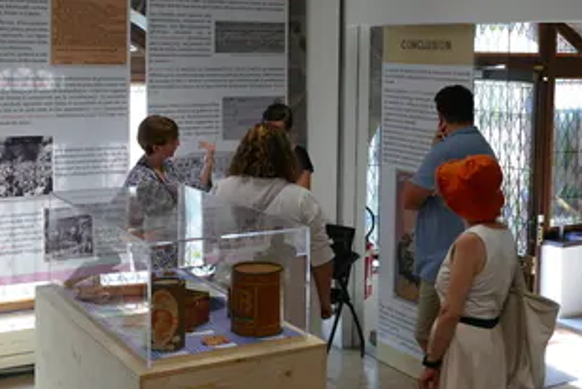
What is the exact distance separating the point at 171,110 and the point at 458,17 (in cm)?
205

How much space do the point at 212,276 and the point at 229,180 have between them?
3.25 feet

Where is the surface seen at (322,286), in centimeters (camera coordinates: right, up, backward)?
(15, -44, -450)

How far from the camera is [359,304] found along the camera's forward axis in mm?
6240

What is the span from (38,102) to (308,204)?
2361 mm

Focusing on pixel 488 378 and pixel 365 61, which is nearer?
pixel 488 378

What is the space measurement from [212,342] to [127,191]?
1.17 m

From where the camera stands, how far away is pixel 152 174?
14.6ft

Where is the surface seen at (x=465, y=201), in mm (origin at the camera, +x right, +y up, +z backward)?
(628, -22, -3254)

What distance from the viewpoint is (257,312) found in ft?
10.4

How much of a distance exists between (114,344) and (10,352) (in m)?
2.76

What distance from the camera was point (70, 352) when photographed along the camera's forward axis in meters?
3.52

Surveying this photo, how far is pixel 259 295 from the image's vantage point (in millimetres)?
3149

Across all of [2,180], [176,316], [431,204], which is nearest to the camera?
[176,316]

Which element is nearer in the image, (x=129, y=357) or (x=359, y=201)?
(x=129, y=357)

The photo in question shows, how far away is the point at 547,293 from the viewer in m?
7.22

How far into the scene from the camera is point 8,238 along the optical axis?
5631 millimetres

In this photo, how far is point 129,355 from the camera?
9.99ft

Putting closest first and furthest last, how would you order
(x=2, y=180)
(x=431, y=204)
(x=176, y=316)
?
(x=176, y=316)
(x=431, y=204)
(x=2, y=180)

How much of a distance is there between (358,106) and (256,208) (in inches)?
88.8

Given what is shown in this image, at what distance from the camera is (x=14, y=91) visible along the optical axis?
5.47 m

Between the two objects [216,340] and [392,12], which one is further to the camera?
[392,12]

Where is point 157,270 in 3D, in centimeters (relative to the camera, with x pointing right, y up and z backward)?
(-41, -23, -285)
